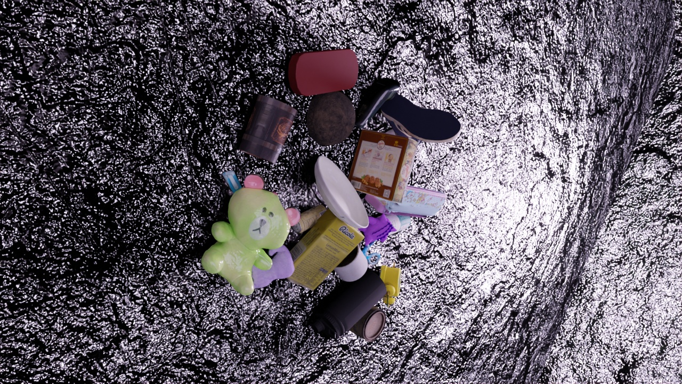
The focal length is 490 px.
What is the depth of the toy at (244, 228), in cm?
92.8
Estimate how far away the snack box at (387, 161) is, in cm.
112.5
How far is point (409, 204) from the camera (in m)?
1.202
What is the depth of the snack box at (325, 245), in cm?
109.0
